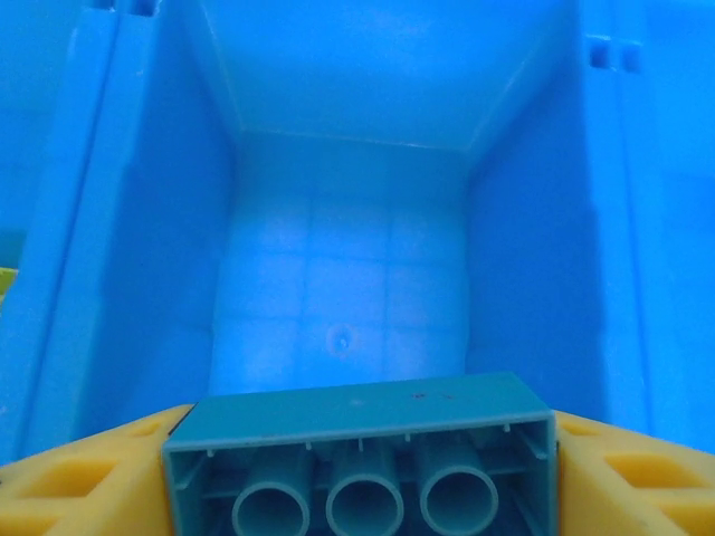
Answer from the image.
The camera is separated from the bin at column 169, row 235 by 15.1cm.
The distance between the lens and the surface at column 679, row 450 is 7.0cm.
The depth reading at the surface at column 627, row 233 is 12.4cm.
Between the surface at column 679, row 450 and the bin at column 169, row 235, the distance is 14.8cm.
